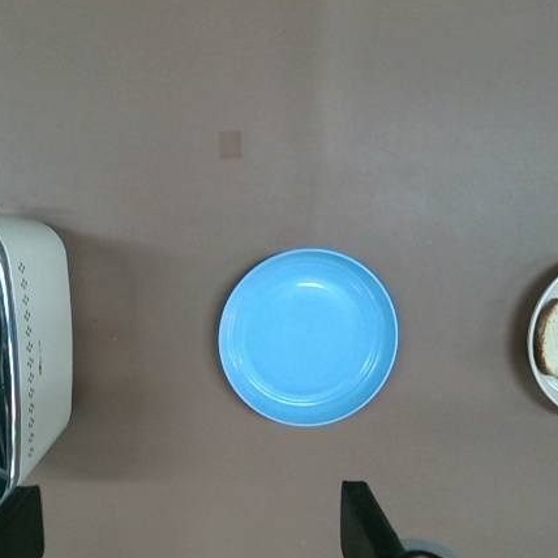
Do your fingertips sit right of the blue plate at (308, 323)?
Nope
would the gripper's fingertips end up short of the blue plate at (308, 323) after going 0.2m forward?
Yep
